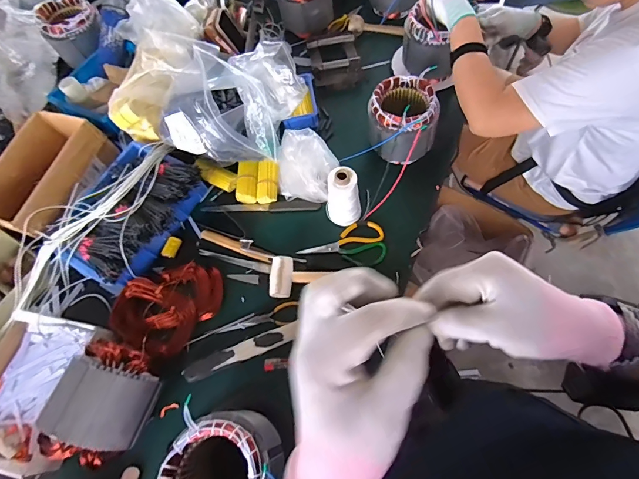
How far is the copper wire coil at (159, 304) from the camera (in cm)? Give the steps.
Edge pixels: (212, 267), (136, 349)
Real size ≈ 22.7 cm
Size in pixels = √((212 − 136)² + (349 − 267)²) = 112 px
Focal length ≈ 370 px
Depth = focal length × real size / size in pixels = 370 × 22.7 / 112 = 75.0 cm
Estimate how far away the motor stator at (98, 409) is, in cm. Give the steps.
Edge pixels: (129, 346), (64, 459)
Real size ≈ 22.2 cm
Size in pixels = √((129 − 64)² + (459 − 346)²) = 130 px
Depth = focal length × real size / size in pixels = 370 × 22.2 / 130 = 63.2 cm
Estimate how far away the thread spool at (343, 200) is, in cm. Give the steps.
Edge pixels: (343, 166), (343, 227)
Real size ≈ 12.7 cm
Size in pixels = 227 − 166 = 61 px
Depth = focal length × real size / size in pixels = 370 × 12.7 / 61 = 77.0 cm
